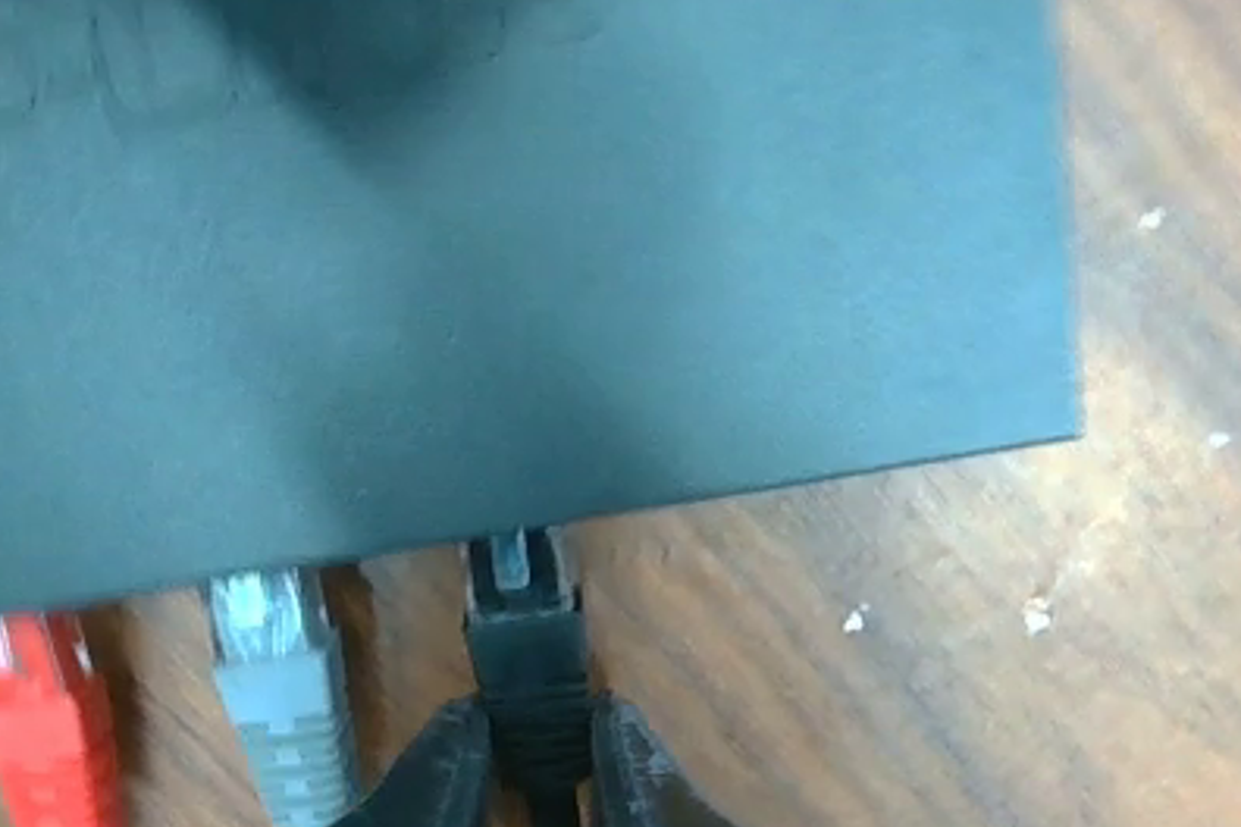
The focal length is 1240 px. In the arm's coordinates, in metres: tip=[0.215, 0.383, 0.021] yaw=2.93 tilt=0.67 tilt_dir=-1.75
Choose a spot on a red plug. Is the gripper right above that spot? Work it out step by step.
Red plug: at (39, 712)
Going straight down, the gripper lands at: (537, 722)
Gap right in the image ≈ -0.057 m
Gap up in the image ≈ 0.004 m
Image right, in the arm's axes = (cos(yaw), sin(yaw)) = (cos(2.93), sin(2.93)) = (-0.978, 0.210)
Image up, in the arm's axes = (-sin(yaw), cos(yaw)) = (-0.210, -0.978)
Move = gap right × image right + gap up × image up = -0.057 × (-0.978, 0.210) + 0.004 × (-0.210, -0.978) = (0.055, -0.016) m
Target = tip + move = (0.215, 0.383) + (0.055, -0.016) = (0.270, 0.367) m
Distance to move = √(0.055² + (-0.016)²) = 0.057 m
Lined up (within 0.02 m)? 0.057 ≥ 0.02, so no
